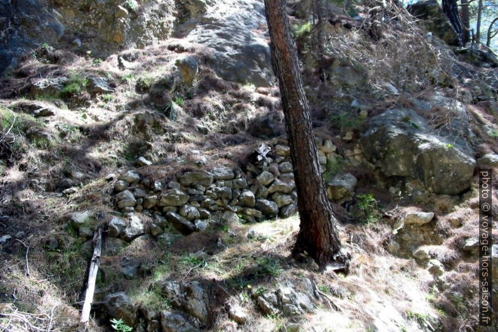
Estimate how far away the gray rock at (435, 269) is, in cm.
535.2
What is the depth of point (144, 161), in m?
6.148
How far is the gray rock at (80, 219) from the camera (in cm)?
471.5
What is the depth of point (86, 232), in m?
4.613
